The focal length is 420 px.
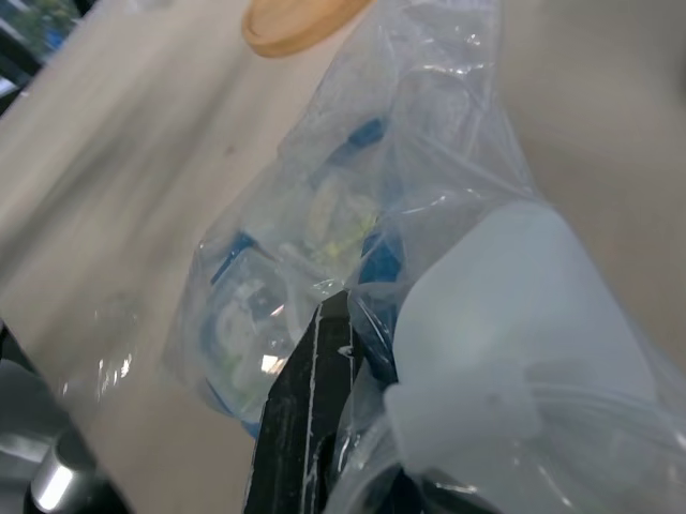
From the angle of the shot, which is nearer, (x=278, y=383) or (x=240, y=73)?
(x=278, y=383)

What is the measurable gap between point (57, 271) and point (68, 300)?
0.135 ft

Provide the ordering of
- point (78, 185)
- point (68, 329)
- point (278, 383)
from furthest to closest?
point (78, 185) > point (68, 329) > point (278, 383)

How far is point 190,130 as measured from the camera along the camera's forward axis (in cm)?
30.4

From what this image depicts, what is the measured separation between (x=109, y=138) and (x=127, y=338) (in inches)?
8.80

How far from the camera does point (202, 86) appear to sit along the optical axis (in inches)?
12.90

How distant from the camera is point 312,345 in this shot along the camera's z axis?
0.070m

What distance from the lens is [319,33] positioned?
0.271 m

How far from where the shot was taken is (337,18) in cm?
26.5

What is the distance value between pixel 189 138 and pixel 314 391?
27.5cm

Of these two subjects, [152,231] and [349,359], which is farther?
[152,231]

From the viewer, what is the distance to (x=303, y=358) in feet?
0.226

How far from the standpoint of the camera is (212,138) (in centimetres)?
28.2

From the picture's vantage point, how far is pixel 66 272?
0.298 metres

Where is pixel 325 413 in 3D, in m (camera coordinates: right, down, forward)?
(-0.002, 0.023, 0.063)

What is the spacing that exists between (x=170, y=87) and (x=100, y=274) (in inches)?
6.96

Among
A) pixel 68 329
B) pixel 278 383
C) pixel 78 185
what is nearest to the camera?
pixel 278 383

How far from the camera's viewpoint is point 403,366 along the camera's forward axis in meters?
0.072

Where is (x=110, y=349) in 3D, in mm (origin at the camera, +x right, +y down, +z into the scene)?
(-126, 52, 234)

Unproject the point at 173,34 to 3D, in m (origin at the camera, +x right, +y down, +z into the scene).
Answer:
(-0.163, -0.220, 0.416)

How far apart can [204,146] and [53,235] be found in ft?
0.527

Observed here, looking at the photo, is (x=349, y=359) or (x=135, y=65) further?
(x=135, y=65)
